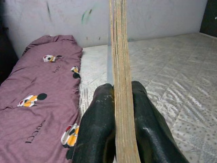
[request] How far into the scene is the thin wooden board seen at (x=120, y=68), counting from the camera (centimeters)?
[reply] 7.8 cm.
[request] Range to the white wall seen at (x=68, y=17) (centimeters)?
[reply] 118.9 cm.
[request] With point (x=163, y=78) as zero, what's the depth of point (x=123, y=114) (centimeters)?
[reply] -70.5 cm.
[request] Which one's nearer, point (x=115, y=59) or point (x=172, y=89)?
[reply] Point (x=115, y=59).
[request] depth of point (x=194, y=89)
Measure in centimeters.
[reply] 66.1 cm.
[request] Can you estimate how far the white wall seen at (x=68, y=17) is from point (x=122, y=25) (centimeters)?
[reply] 126.4 cm.
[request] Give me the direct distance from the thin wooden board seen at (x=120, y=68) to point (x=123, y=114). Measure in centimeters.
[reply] 2.7 cm.
